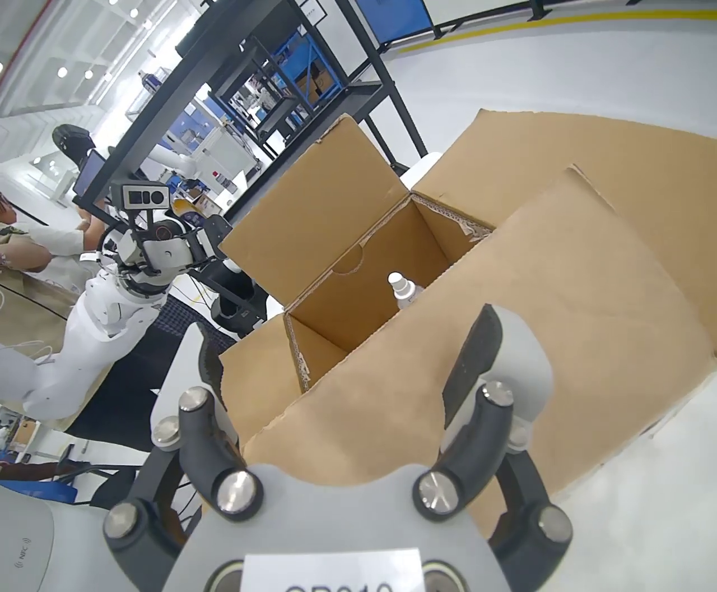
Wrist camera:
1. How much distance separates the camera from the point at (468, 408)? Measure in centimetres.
7.4 cm
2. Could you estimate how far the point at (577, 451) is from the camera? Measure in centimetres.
12.8 cm
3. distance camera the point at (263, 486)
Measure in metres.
0.062 m
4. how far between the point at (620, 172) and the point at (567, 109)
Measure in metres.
1.654 m
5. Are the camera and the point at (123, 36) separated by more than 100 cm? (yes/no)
Yes
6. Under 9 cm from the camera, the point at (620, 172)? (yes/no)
No
